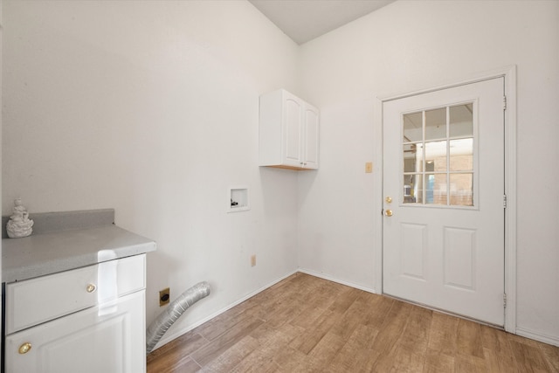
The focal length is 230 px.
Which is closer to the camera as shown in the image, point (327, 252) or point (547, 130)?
point (547, 130)

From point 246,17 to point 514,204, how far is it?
9.53 ft

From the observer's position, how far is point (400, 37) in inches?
92.4

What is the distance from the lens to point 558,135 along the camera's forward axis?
1679mm

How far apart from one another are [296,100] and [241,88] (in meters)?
0.60

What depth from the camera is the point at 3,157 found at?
1132 mm

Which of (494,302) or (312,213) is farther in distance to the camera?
(312,213)

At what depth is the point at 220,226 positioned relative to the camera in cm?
211

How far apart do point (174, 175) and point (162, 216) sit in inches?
12.4

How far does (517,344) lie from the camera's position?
66.7 inches

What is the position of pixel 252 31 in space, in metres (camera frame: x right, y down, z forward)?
(-0.28, -1.62, 2.44)

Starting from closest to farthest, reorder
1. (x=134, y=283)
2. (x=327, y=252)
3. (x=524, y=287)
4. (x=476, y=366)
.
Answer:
1. (x=134, y=283)
2. (x=476, y=366)
3. (x=524, y=287)
4. (x=327, y=252)

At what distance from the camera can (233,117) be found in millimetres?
2219

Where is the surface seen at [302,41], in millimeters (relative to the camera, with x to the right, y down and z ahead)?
(302, -1894, 3051)

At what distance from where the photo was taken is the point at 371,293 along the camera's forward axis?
2.48m

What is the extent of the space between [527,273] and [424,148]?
1.23 metres

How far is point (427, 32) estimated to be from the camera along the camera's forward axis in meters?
2.20

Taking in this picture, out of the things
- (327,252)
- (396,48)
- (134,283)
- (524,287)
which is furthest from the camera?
(327,252)

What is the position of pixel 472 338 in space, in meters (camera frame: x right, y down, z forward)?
(1.45, 1.14, 1.76)

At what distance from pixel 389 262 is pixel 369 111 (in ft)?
5.29

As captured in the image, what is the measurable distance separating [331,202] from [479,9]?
7.04 feet

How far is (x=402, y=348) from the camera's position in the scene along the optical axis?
165 centimetres

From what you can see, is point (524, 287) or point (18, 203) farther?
point (524, 287)
